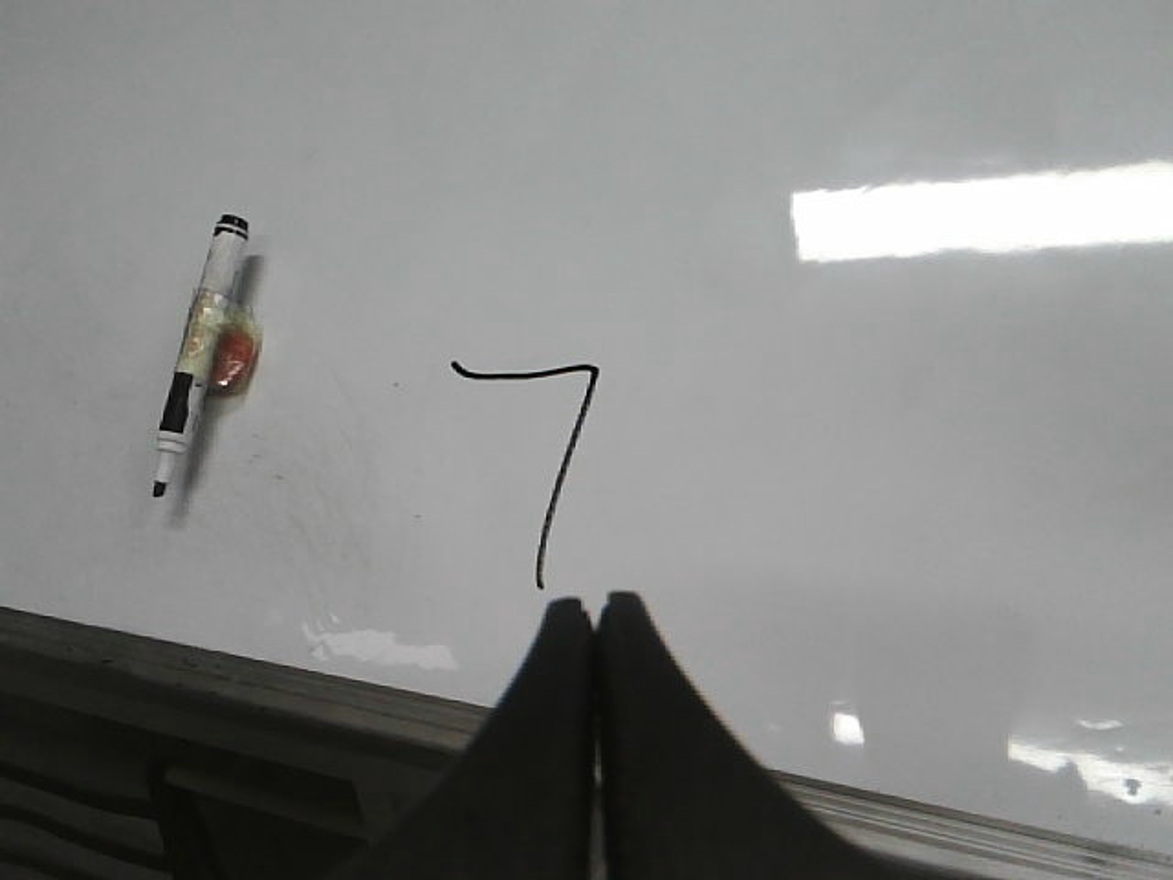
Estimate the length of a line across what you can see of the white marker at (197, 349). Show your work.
True span ~ 13.4 cm
Edges: (159, 495), (233, 217)
Span in the image = sqrt((233 - 159)**2 + (495 - 217)**2) = 288 px
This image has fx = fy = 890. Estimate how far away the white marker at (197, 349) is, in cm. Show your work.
Distance from the camera = focal length * true span / span in the image = 890 * 13.4 / 288 = 41.4 cm
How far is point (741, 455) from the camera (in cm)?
33.5
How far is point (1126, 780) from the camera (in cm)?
26.6
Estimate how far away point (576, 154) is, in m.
0.40
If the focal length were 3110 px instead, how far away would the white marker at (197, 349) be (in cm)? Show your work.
Distance from the camera = focal length * true span / span in the image = 3110 * 13.4 / 288 = 144.7 cm
